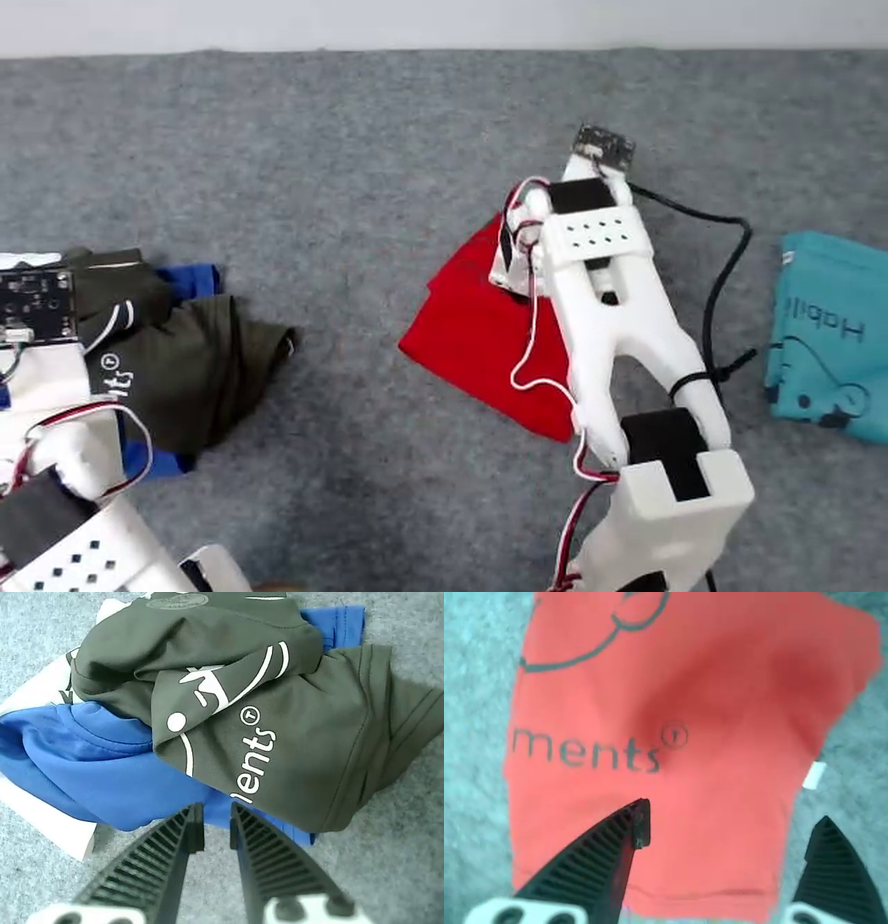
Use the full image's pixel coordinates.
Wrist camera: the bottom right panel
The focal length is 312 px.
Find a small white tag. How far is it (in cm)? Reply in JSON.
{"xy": [813, 775], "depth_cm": 16.3}
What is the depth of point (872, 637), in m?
0.14
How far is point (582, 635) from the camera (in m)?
0.15
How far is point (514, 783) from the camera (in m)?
0.18
